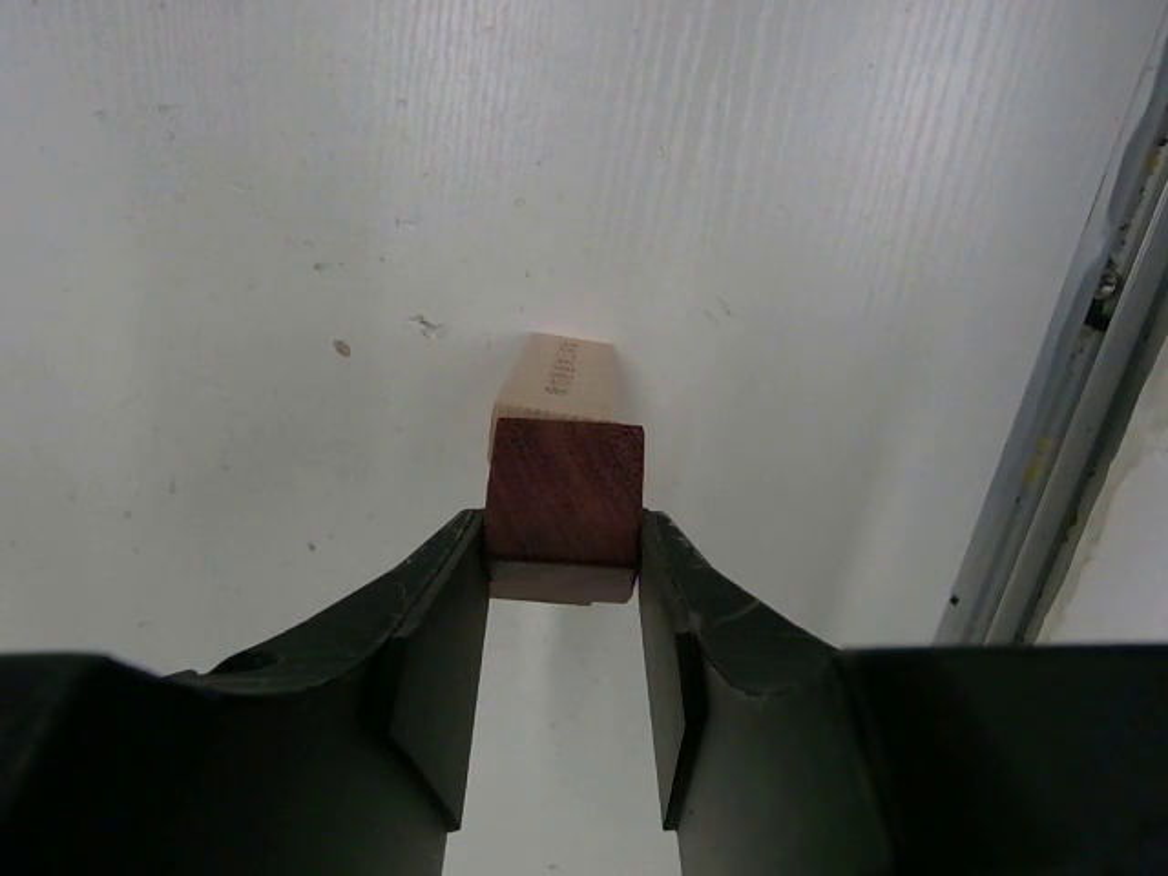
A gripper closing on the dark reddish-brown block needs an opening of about 0.029 m.
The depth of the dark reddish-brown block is 0.136 m.
